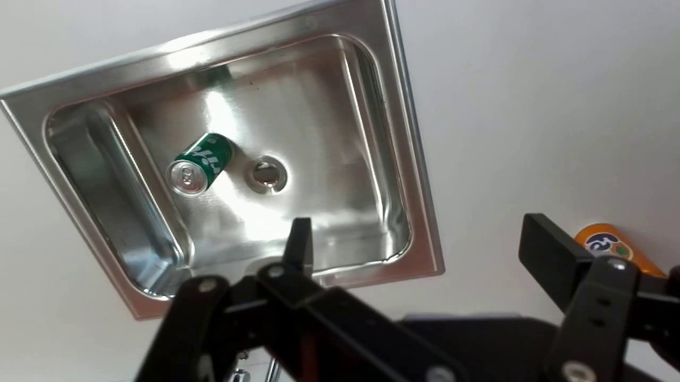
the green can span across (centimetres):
5
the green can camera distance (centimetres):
50
